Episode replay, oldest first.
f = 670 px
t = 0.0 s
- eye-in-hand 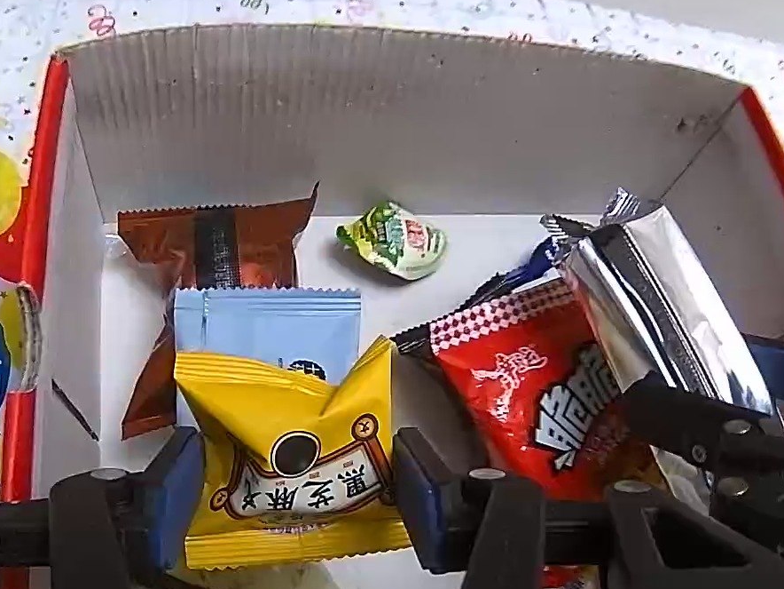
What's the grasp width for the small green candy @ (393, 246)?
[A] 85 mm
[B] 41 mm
[B] 41 mm
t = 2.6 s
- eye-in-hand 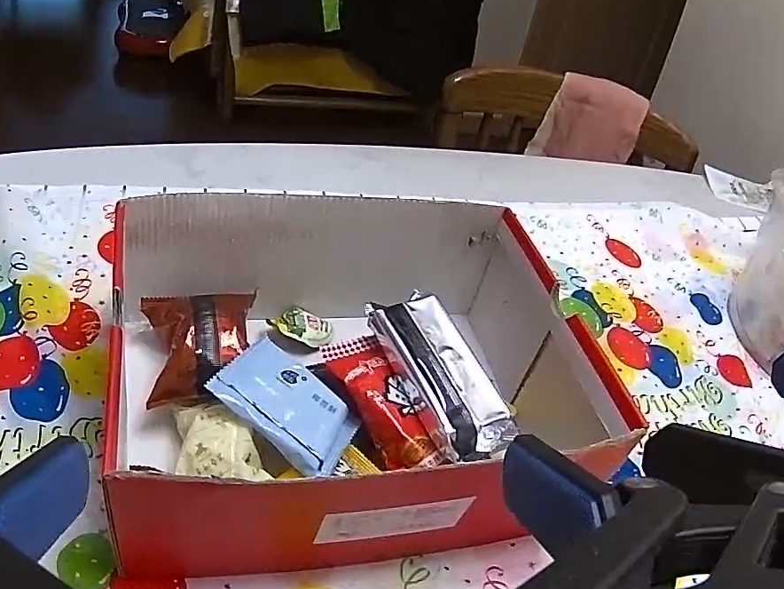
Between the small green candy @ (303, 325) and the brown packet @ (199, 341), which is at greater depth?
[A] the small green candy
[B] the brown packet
[A] the small green candy
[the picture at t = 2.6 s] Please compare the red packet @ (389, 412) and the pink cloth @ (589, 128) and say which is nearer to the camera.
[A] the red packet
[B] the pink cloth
[A] the red packet
